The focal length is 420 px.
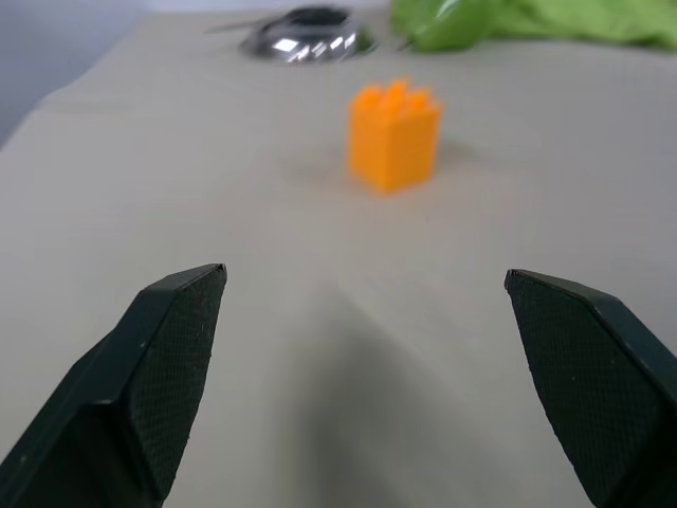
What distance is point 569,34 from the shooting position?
0.427 m

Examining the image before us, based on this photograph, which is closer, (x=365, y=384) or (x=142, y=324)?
(x=142, y=324)

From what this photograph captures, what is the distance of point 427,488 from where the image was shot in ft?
0.326

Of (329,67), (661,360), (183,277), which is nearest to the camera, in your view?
(661,360)

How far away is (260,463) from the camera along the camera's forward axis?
0.104 meters

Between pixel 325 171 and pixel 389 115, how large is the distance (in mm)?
52

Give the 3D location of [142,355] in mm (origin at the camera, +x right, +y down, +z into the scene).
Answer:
(-29, 15, 61)

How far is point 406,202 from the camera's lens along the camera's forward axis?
208 millimetres

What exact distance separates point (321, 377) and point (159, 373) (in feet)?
0.226

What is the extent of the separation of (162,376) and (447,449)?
0.076 m

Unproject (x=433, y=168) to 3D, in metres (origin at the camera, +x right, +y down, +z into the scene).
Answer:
(0.052, -0.048, 0.232)

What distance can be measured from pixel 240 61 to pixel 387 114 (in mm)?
280

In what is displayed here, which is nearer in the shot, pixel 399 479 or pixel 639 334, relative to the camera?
pixel 639 334

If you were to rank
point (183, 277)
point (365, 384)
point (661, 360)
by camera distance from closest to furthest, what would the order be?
point (661, 360), point (183, 277), point (365, 384)

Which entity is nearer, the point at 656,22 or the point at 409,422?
the point at 409,422

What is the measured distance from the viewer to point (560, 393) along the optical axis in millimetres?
78

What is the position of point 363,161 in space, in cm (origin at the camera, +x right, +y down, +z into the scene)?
(1.3, -5.0, 22.1)

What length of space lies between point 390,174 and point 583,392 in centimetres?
15.4

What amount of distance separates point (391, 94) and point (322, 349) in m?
0.135

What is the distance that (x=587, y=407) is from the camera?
7.0cm

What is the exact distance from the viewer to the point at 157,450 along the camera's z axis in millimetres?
64

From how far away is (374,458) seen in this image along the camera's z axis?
10.7cm

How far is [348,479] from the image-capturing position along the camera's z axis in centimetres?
10.3
